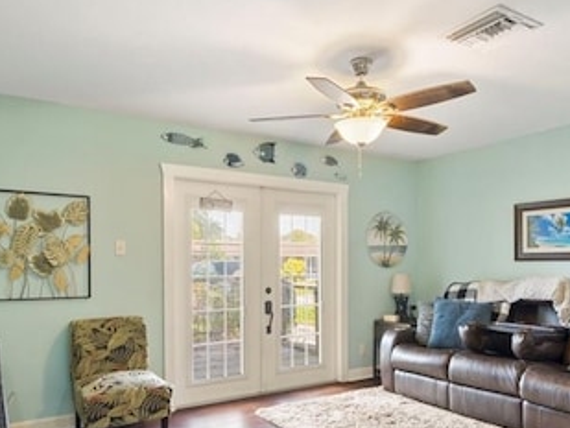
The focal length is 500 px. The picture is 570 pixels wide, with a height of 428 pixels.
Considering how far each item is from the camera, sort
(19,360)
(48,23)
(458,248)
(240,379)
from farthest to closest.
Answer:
(458,248) → (240,379) → (19,360) → (48,23)

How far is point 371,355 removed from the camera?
5242mm

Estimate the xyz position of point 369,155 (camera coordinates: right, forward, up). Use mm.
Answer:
(924, 5462, 598)

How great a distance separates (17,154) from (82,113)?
56cm

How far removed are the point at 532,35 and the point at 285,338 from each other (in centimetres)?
326

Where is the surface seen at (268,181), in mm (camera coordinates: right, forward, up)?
(-153, 4702, 276)

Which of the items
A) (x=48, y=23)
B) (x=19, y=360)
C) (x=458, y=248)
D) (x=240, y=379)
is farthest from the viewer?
(x=458, y=248)

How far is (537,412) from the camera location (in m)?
3.26

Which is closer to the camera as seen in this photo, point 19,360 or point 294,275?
point 19,360

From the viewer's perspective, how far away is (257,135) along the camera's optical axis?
4643 mm

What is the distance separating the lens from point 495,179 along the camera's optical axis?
4971mm

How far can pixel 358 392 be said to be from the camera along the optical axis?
14.7 ft

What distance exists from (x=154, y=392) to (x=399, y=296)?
3.07 m

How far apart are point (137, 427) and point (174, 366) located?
577 millimetres

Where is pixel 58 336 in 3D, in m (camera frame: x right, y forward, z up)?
(-1.68, 3.62, -0.93)

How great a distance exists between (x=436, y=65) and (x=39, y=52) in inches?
90.3

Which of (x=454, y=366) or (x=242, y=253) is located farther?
(x=242, y=253)

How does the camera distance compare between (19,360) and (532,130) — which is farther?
(532,130)

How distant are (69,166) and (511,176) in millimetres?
3944

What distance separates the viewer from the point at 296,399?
4345 millimetres

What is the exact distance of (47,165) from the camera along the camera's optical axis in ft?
12.1

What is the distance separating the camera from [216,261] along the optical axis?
443cm

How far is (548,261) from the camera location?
14.6 ft
